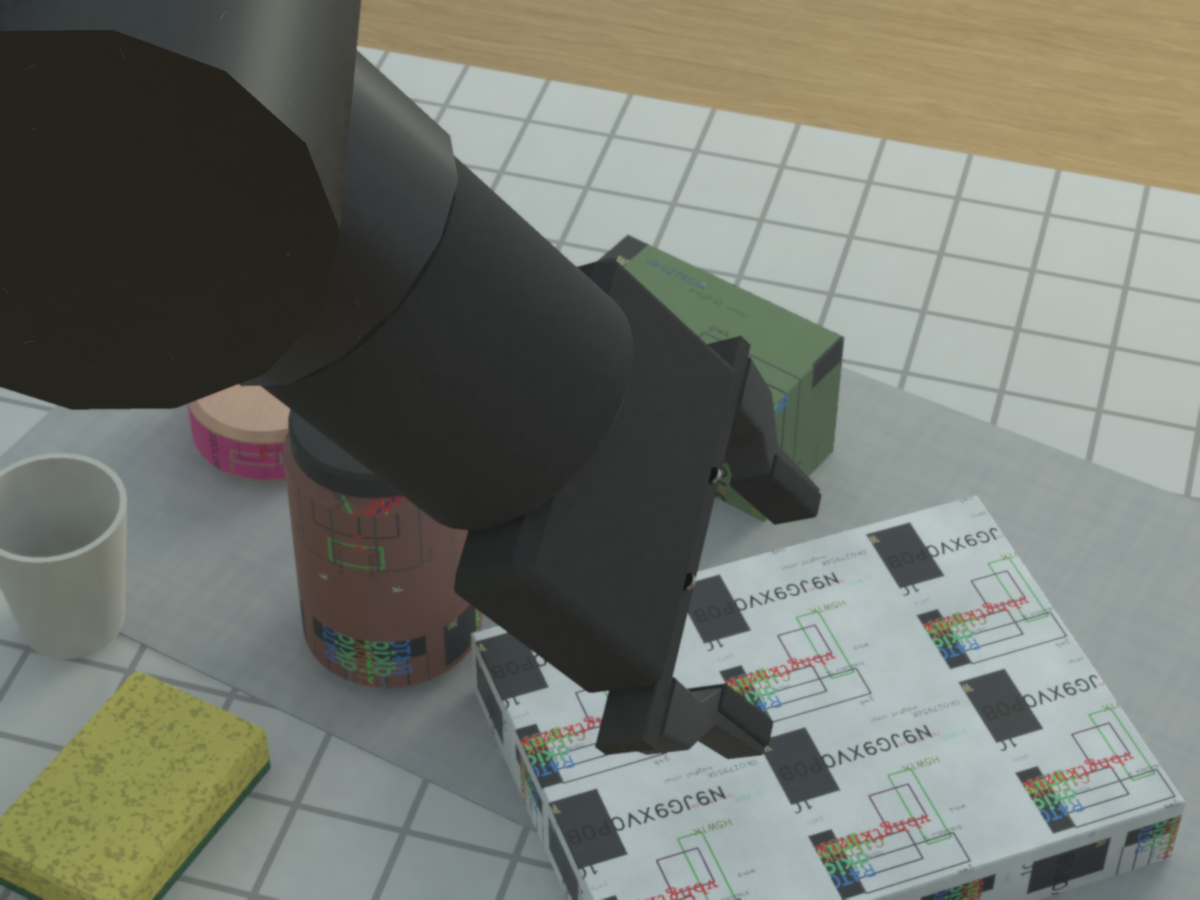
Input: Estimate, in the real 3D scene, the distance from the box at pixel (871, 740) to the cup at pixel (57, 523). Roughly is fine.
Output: 0.40m
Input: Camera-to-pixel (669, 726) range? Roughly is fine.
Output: 0.67m
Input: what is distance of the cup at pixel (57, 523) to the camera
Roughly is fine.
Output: 1.21m
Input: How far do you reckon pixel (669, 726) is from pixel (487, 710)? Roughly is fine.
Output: 0.50m
